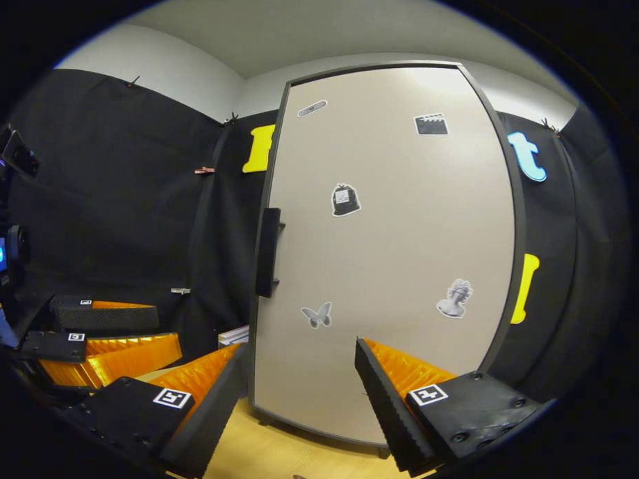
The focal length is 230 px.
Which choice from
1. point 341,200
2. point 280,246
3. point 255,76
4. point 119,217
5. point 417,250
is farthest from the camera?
point 255,76

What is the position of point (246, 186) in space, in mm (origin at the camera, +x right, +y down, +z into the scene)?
(-358, -304, 1041)

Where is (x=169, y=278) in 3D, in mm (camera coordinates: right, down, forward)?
(-743, 223, 912)

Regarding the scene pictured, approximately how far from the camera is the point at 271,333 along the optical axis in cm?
33.3

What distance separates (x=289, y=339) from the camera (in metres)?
0.314

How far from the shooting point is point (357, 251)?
27.7 centimetres

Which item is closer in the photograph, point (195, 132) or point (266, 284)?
point (266, 284)

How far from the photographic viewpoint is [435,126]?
0.232 meters

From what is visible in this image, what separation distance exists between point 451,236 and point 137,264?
113.7 cm

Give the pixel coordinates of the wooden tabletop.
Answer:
(283,460)

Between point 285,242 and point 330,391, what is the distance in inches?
10.97

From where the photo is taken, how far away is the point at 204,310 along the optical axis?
0.996 meters

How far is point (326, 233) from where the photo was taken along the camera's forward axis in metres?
0.303

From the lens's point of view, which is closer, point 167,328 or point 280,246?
point 280,246

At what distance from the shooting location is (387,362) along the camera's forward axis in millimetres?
105

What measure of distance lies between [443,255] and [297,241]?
20.1 centimetres

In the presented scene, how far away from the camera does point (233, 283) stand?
0.988 meters

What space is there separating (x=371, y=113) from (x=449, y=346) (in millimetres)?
373
